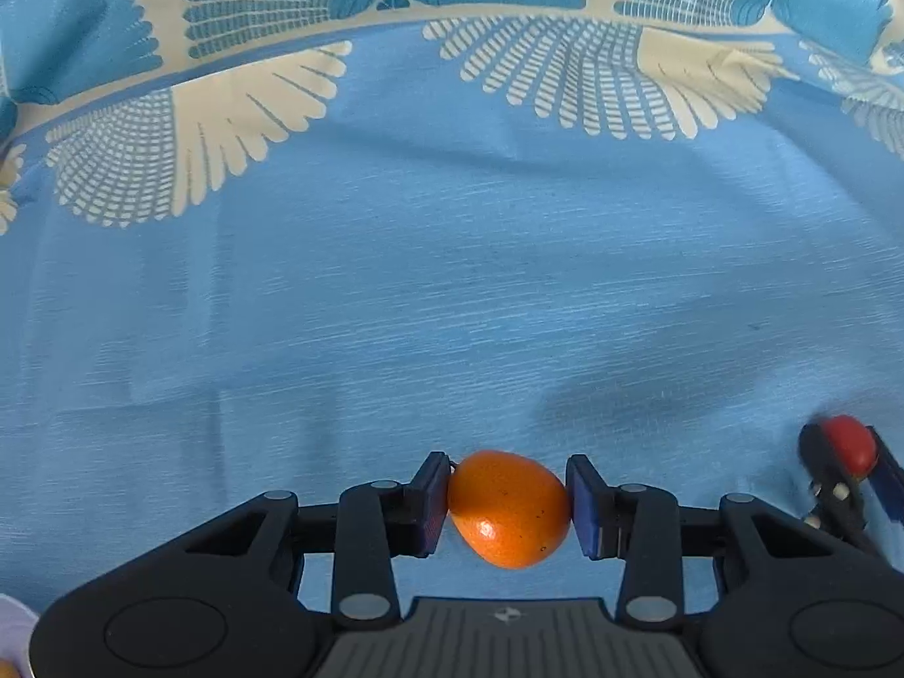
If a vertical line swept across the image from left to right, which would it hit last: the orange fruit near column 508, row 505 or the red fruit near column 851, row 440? the red fruit
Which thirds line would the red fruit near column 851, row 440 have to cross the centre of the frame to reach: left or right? left
